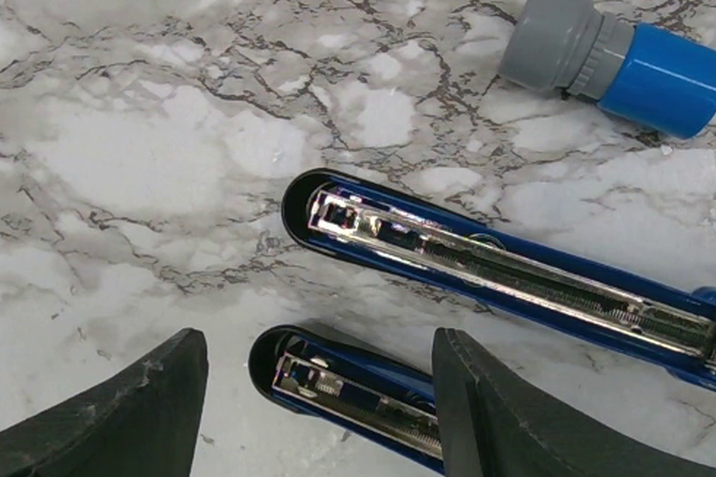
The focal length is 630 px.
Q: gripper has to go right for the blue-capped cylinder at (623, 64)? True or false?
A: true
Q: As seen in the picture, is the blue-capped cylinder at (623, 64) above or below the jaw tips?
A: above
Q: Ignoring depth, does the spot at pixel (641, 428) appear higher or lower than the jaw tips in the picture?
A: lower
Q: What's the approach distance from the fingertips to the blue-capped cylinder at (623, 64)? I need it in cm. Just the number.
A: 8.2
